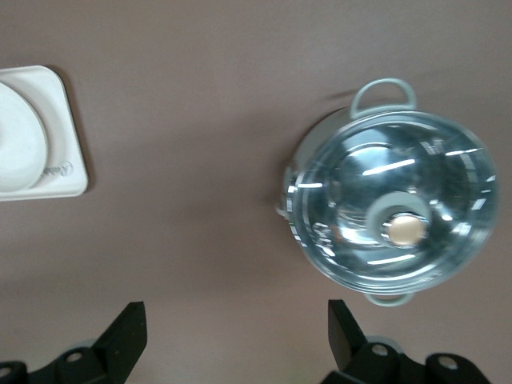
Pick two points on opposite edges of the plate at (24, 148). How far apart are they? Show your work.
Actual span ≈ 16.3 cm
Opposite edges: (23, 189), (24, 99)
Span in pixels = √((24 − 23)² + (189 − 99)²) = 90 px
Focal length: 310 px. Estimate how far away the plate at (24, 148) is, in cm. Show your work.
Depth = focal length × actual span ÷ span in pixels = 310 × 16.3 ÷ 90 = 56.1 cm
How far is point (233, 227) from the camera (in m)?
0.558
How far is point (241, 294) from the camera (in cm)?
60.2
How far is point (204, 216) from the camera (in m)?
0.557
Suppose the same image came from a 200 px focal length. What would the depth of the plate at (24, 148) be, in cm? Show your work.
Depth = focal length × actual span ÷ span in pixels = 200 × 16.3 ÷ 90 = 36.2 cm
